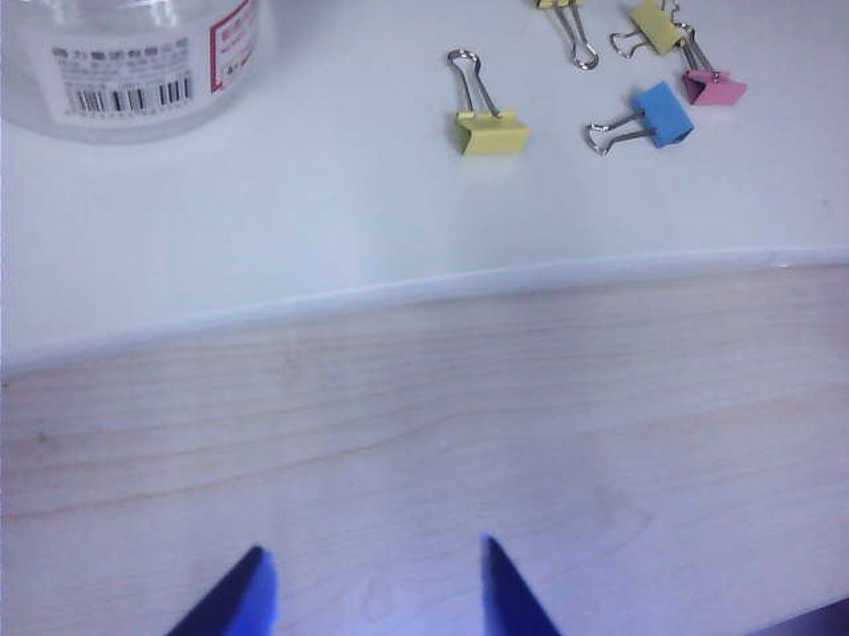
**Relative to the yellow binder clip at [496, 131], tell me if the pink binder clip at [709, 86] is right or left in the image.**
right

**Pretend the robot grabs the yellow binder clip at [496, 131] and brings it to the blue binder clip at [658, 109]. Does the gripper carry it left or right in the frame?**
right

